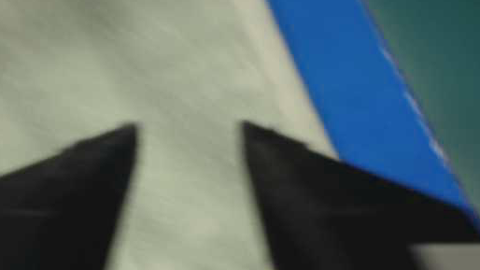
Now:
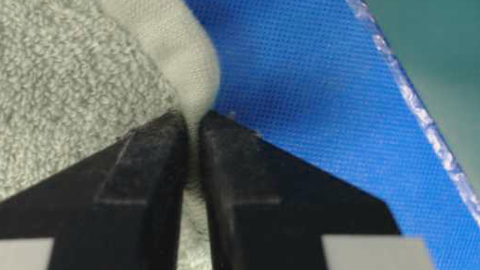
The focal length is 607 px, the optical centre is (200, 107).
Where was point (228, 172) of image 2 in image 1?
on the gripper
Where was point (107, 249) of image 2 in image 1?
on the gripper
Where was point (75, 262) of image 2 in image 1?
on the gripper
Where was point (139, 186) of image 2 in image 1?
on the gripper
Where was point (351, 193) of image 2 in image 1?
on the gripper
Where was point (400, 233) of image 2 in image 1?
on the gripper
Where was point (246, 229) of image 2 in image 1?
on the gripper
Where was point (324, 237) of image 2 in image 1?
on the gripper
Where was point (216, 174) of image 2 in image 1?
on the gripper
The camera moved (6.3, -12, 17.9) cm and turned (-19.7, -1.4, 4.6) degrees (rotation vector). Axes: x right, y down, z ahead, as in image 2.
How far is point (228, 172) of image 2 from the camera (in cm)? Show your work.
Same point in image 1: it moves with the camera, so can't triangulate
Depth by eye ~ 11.0 cm
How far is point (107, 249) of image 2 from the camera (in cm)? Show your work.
Same point in image 1: it moves with the camera, so can't triangulate
Depth by eye ~ 7.9 cm
